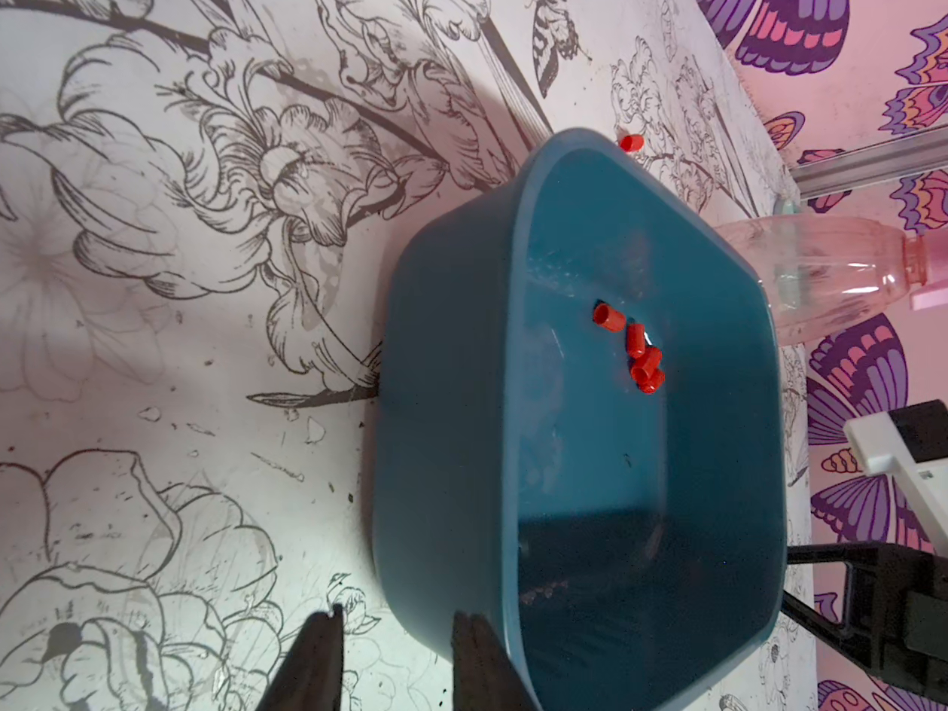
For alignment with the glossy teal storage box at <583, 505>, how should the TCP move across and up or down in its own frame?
0.089 m right, 0.084 m down
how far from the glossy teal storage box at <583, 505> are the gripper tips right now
0.176 m
